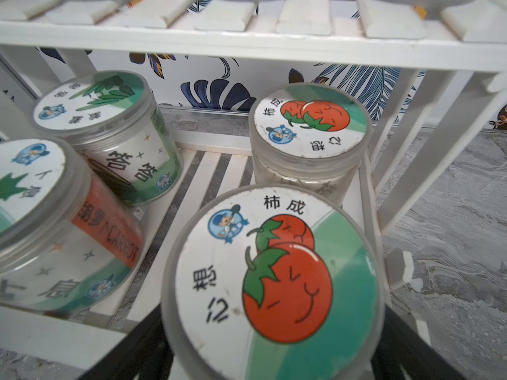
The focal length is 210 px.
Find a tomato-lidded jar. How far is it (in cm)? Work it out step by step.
Pixel: (307, 132)
Edges: (249, 122), (364, 153)
Apparent size = sqrt((364 - 249)^2 + (153 - 122)^2) = 119 px
Physical size: about 7.7 cm
Distance = focal length * physical size / apparent size = 210 * 7.7 / 119 = 13.6 cm
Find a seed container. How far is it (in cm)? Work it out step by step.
Pixel: (276, 285)
Edges: (163, 282), (383, 282)
Apparent size = 383 - 163 = 220 px
Physical size: about 6.9 cm
Distance = focal length * physical size / apparent size = 210 * 6.9 / 220 = 6.6 cm
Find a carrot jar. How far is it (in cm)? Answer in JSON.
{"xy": [44, 230], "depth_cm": 11.0}
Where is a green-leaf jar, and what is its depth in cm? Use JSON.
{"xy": [108, 132], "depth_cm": 15.1}
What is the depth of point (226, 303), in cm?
6.2
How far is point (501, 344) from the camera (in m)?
0.25
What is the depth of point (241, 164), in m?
0.24
